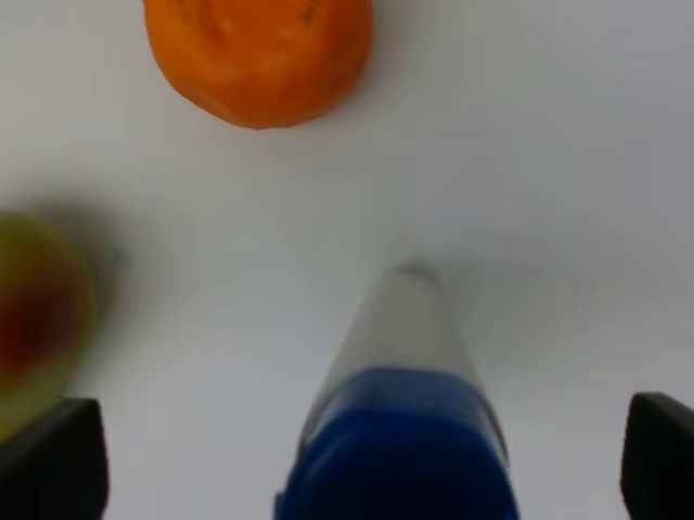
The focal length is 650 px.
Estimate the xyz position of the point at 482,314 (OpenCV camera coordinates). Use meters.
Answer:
(0.052, 0.019, 0.248)

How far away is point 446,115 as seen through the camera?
245 mm

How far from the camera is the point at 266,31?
0.661 feet

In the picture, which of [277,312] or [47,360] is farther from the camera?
[277,312]

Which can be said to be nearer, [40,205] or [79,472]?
[79,472]

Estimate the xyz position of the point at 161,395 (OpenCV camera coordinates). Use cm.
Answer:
(-7.4, 5.3, 26.2)

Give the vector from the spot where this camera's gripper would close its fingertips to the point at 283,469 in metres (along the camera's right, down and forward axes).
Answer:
(-0.029, 0.051, 0.139)

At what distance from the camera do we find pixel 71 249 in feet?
0.767

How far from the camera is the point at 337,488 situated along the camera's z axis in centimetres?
8.2

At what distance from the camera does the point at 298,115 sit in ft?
0.716

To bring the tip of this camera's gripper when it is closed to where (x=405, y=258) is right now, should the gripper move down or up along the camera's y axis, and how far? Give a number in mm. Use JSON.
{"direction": "up", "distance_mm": 33}

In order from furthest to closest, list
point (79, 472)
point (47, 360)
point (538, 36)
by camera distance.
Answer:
point (538, 36)
point (47, 360)
point (79, 472)

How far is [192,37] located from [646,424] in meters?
0.167

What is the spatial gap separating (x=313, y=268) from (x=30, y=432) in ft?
0.517

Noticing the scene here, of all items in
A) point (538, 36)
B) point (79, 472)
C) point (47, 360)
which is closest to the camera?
point (79, 472)

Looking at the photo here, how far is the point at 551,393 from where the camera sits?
24.7 cm

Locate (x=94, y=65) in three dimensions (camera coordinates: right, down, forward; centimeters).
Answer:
(-9.7, -7.7, 25.5)

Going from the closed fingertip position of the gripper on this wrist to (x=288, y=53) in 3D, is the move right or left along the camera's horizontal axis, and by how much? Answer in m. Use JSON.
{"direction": "left", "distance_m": 0.022}

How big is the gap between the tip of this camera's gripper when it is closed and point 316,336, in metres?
0.136

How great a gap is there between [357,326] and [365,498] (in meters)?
0.163

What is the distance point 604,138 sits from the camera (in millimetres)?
240

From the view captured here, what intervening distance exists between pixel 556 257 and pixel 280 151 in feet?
0.367

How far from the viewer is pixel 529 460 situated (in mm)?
249

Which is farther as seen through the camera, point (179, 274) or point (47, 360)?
point (179, 274)

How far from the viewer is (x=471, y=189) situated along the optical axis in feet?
0.806

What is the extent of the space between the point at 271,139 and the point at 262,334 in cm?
7.6

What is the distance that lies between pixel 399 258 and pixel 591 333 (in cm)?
7.6
